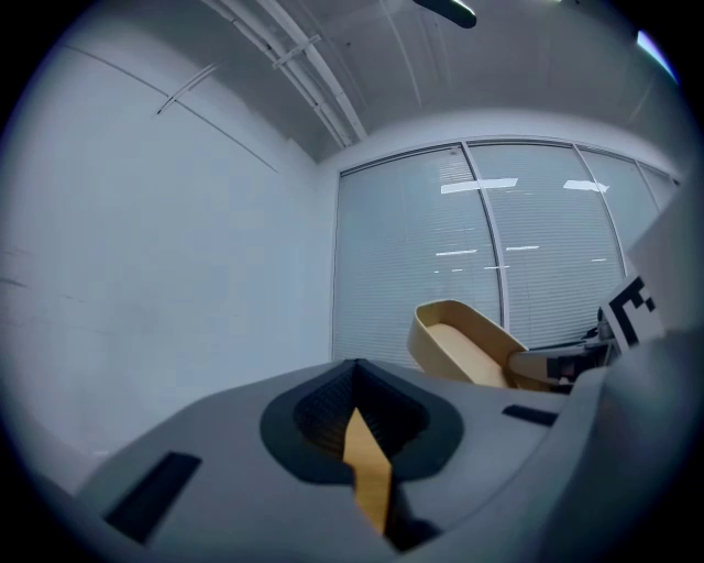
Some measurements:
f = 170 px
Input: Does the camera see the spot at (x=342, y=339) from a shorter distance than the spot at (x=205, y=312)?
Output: No.
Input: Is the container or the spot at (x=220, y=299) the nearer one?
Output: Between the spot at (x=220, y=299) and the container, the nearer to the camera turns out to be the container.
